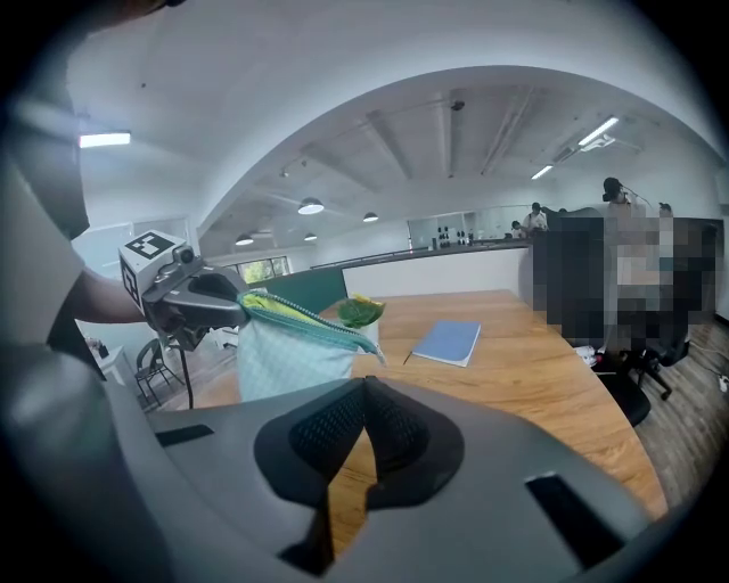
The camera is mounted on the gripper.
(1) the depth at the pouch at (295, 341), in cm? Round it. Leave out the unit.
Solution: 15
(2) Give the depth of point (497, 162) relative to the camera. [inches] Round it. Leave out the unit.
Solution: 137
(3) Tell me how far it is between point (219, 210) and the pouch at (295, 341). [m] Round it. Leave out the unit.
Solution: 2.92
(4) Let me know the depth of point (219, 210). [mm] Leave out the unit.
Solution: 1865
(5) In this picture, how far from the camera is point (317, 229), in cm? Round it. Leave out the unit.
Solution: 567
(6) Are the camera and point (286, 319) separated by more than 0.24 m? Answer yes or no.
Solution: No.
